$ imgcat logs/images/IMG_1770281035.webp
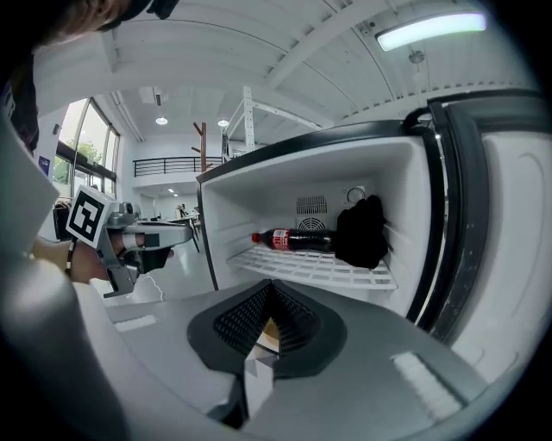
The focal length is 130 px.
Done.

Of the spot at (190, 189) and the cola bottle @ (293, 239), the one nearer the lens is the cola bottle @ (293, 239).
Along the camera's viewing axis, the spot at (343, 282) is 184mm out.
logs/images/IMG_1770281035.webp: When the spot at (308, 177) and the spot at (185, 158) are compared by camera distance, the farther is the spot at (185, 158).
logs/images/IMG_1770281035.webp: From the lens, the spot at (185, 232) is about 180mm away.
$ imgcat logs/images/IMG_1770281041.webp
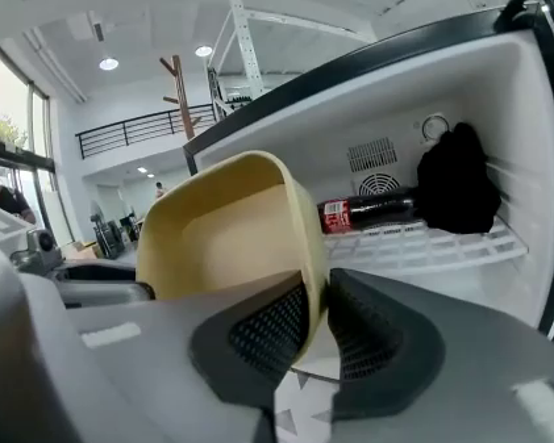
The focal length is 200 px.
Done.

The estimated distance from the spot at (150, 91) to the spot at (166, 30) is 2740mm.
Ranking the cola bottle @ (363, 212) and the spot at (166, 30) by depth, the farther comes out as the spot at (166, 30).
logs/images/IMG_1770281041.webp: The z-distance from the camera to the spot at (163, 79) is 4811mm.
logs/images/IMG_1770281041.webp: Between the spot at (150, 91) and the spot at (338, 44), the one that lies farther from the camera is the spot at (150, 91).
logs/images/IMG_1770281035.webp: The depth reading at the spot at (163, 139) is 4332mm.
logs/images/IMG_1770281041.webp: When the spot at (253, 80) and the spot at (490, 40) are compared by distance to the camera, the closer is the spot at (490, 40).
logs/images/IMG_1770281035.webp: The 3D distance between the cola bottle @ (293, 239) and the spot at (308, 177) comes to 156mm.
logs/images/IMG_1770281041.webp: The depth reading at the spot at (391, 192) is 278mm.
